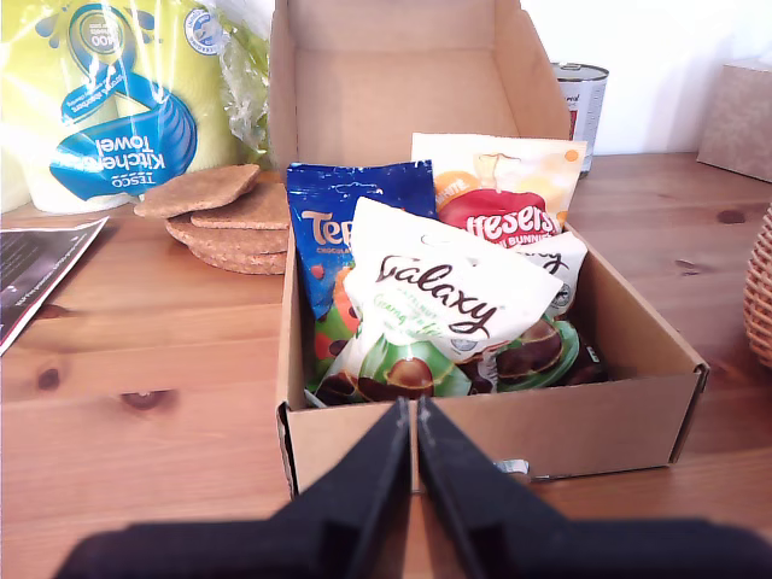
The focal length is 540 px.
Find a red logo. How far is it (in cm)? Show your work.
Location: (501, 199)
Edge pixels: (438, 212), (558, 224)
Size in the image = √((558 − 438)² + (224 − 212)²) = 121 px
True size ≈ 8.5 cm
Distance from the camera = focal length × true size / size in the image = 540 × 8.5 / 121 = 37.9 cm
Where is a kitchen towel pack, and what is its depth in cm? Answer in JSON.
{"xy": [115, 101], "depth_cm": 51.1}
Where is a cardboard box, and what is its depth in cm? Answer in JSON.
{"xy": [483, 427], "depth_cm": 24.8}
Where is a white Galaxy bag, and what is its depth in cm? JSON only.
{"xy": [452, 296], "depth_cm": 26.6}
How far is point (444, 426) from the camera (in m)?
0.11
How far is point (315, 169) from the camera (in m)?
0.38
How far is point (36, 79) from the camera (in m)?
0.50
